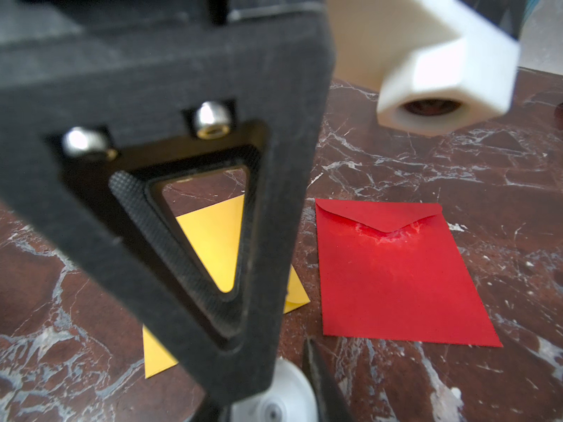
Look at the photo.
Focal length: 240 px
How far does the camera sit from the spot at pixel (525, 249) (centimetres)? 19.9 cm
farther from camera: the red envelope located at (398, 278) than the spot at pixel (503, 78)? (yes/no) Yes
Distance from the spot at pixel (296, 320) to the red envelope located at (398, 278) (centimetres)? 8.0 cm
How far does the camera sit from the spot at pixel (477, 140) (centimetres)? 28.8 cm
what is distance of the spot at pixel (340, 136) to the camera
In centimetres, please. 29.0 cm
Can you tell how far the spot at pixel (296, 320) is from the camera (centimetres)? 16.0 cm
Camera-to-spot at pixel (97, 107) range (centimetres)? 3.5 cm
